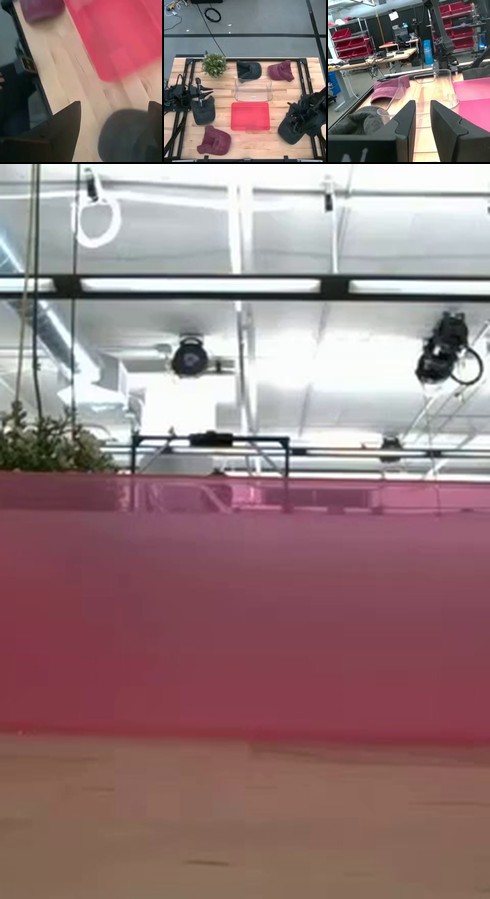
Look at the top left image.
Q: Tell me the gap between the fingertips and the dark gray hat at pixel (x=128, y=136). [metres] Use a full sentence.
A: The dark gray hat at pixel (x=128, y=136) sits 0.244 m from the gripper's fingertips.
